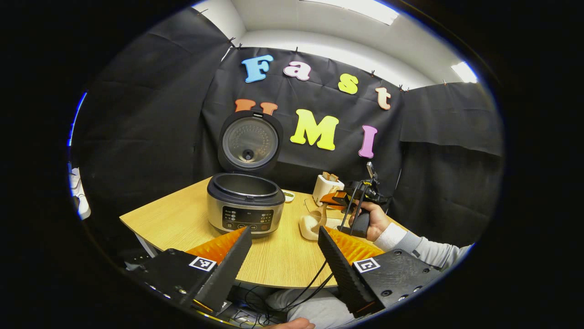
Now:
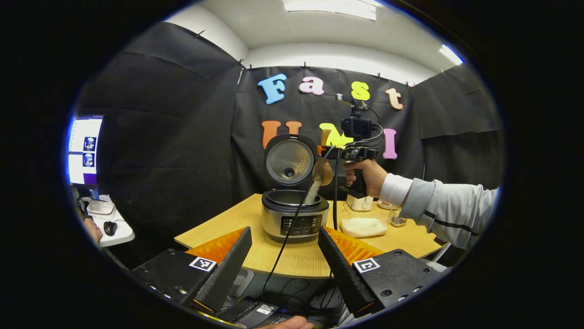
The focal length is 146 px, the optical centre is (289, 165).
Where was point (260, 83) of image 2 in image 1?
[244, 61]
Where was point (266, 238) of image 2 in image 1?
[211, 229]
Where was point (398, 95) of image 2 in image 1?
[387, 95]
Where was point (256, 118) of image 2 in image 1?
[231, 95]
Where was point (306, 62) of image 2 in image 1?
[298, 47]
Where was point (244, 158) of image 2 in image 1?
[210, 137]
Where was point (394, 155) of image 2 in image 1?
[370, 154]
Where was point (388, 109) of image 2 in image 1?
[373, 107]
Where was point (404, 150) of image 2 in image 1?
[382, 151]
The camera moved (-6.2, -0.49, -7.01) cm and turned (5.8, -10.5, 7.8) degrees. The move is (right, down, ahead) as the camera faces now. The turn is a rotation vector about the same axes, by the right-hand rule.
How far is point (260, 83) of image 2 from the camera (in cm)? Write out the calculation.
Match in image 1: (244, 61)
Lens distortion: too large to triangulate
Depth ≈ 109.9 cm
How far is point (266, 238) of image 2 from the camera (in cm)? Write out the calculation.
Match in image 1: (211, 229)
Lens distortion: too large to triangulate
Depth ≈ 44.0 cm
